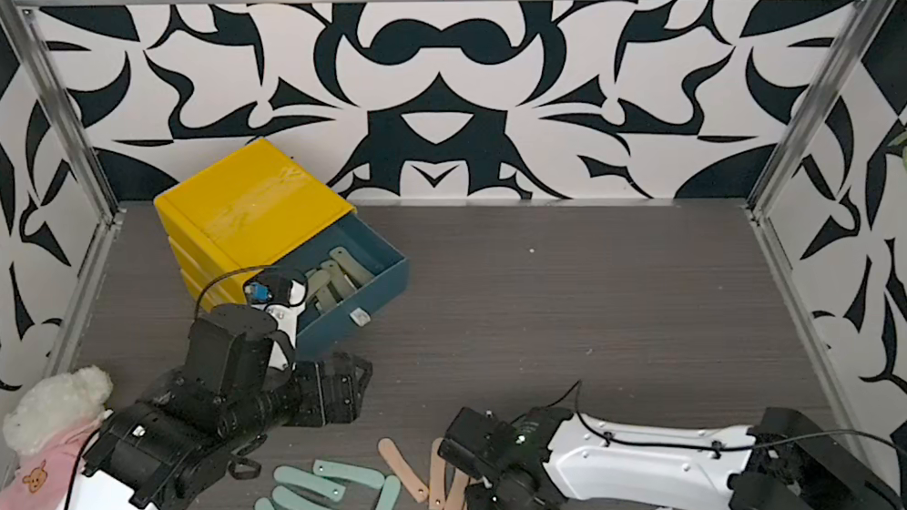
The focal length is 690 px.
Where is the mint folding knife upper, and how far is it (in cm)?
(286, 475), 90.7 cm
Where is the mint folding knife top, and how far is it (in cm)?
(371, 480), 90.8 cm
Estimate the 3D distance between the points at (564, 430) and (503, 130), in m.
0.654
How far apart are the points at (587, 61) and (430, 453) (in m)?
0.638
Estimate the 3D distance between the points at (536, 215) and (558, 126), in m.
0.175
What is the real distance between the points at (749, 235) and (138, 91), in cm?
106.3
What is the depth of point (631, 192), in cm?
126.4
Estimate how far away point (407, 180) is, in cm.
122.4
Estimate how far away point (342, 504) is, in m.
0.887
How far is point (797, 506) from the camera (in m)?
0.464
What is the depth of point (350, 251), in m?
0.947
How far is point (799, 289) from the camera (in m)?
1.178
